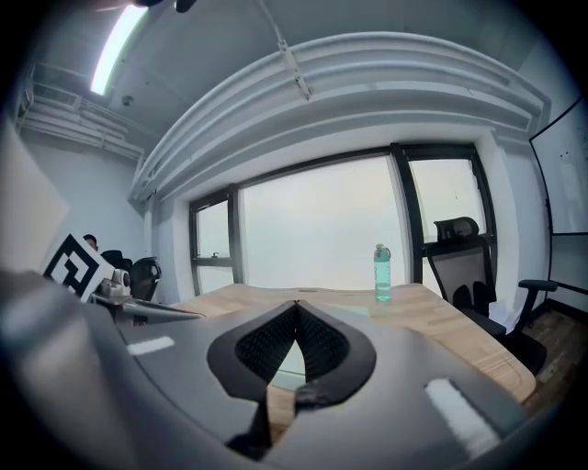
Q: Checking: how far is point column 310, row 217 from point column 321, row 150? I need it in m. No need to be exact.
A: 0.6 m.
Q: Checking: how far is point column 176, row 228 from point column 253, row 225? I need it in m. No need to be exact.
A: 1.2 m.
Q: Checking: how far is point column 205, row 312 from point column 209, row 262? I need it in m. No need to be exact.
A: 1.2 m.
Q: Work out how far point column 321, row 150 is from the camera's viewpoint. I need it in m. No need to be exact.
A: 1.0 m.
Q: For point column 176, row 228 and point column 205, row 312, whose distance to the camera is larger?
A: Point column 176, row 228.
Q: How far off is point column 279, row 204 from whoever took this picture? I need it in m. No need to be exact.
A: 1.3 m.
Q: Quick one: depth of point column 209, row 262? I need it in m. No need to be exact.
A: 1.6 m.
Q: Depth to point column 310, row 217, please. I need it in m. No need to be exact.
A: 1.2 m.
